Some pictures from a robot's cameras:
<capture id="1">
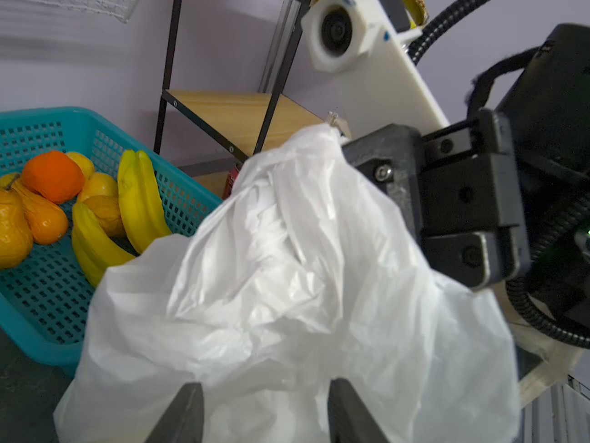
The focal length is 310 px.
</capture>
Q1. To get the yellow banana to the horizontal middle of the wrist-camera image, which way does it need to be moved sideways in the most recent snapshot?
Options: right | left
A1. right

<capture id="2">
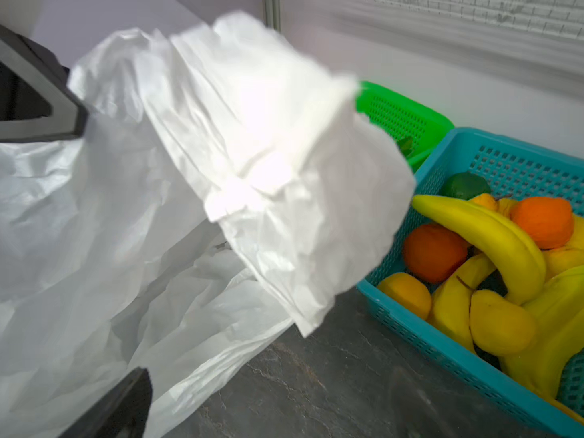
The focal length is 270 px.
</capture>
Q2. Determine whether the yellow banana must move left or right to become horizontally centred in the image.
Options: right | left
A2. left

